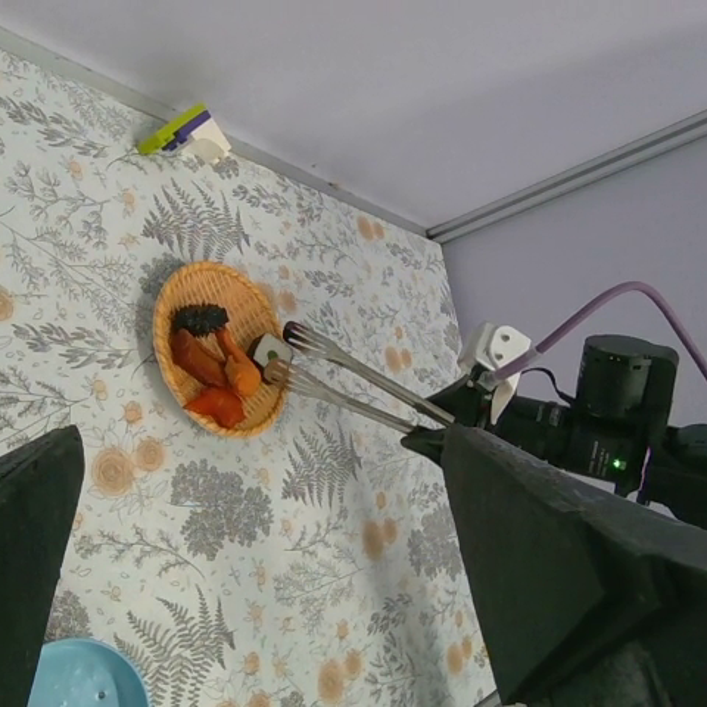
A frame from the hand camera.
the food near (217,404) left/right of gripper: left
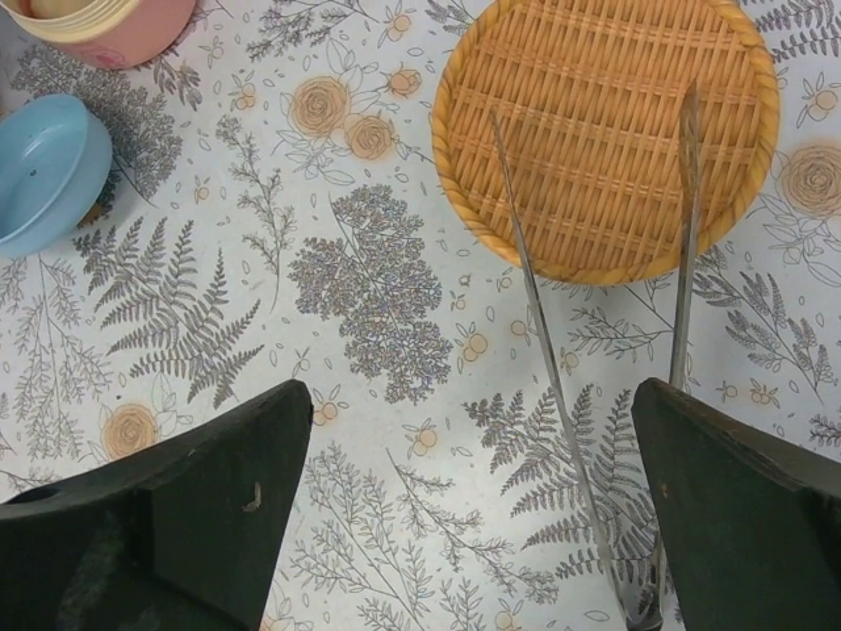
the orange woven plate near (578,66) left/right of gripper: right
